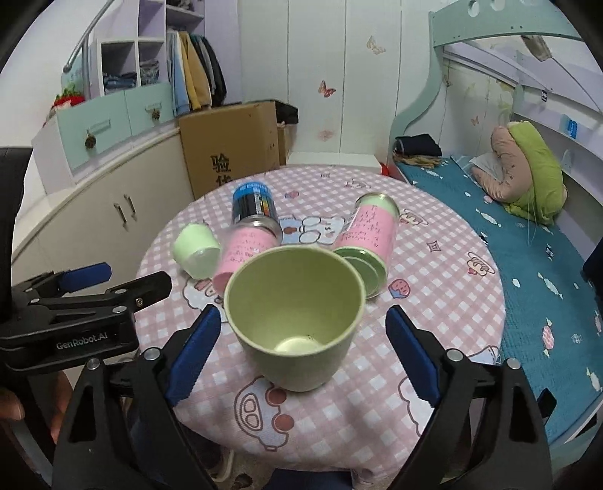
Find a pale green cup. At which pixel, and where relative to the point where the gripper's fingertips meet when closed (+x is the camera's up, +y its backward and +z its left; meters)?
[295,320], offset (-0.023, -0.049, 0.006)

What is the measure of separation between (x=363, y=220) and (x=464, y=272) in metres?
0.169

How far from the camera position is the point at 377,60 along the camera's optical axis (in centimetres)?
115.7

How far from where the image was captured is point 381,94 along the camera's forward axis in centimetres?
131.9

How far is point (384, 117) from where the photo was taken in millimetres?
1430

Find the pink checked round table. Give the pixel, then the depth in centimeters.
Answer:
(433,286), 24.9 centimeters

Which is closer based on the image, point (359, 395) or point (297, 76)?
point (359, 395)

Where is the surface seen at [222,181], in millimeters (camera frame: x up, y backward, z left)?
(328, -1124, 408)

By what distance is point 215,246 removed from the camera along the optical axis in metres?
0.255

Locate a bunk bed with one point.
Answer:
(528,226)

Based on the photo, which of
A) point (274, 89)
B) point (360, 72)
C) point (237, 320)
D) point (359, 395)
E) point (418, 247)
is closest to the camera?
point (237, 320)

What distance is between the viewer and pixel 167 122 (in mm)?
978

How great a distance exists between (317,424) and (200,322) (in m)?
0.130

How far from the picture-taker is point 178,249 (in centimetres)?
24.4

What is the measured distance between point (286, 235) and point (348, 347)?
0.773ft

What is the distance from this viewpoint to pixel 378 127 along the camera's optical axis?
1488 mm

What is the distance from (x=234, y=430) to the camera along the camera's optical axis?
136 millimetres

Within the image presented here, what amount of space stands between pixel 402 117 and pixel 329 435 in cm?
178.7

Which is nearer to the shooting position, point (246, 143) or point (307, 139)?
point (246, 143)

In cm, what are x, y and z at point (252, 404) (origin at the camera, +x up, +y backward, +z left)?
(-13.1, -15.6, 4.0)
